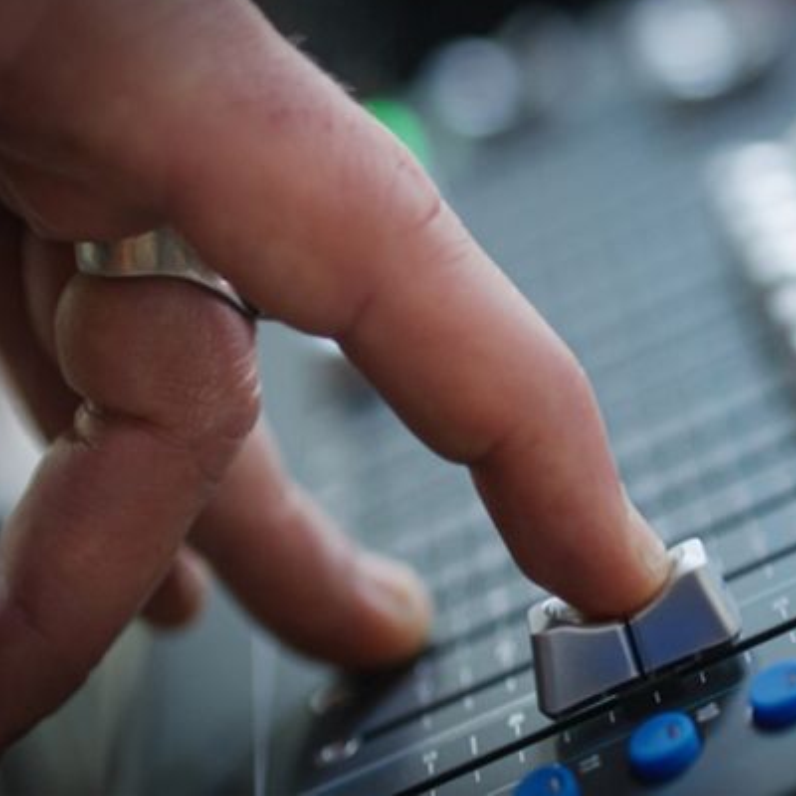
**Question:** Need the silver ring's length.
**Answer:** About 21 mm.

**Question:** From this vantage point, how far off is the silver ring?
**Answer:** About 268 mm.

